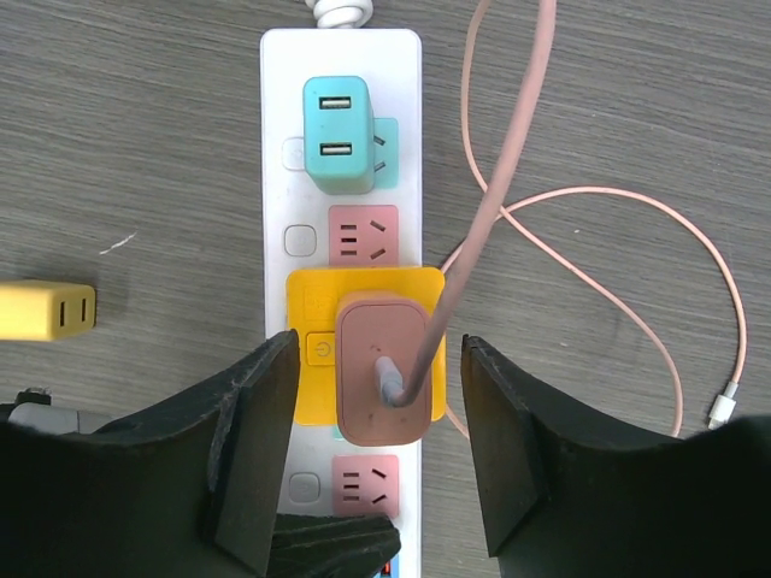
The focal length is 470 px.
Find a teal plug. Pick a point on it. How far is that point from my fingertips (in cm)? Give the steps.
Where the fingertips would meet: pixel (378, 345), depth ≈ 14.9 cm
Teal plug: pixel (339, 121), depth ≈ 18.3 cm
Ahead = object depth - fingertip depth = 18.3 - 14.9 = 3.4 cm
Right of the fingertips ≈ -1.6 cm
Down from the fingertips ≈ -8.3 cm
Total distance = √(ahead² + right² + down²) = √(3.4² + (-1.6)² + (-8.3)²) = 9.1 cm
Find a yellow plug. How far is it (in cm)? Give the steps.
Location: (39, 310)
Opposite edges: (47, 282), (47, 340)
Apparent span = 340 - 282 = 58 px
Actual span ≈ 2.8 cm
Distance from the camera = focal length · actual span / apparent span = 470 · 2.8 / 58 = 22.7 cm
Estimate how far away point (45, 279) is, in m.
0.258
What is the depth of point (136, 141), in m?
0.254
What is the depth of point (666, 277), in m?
0.266
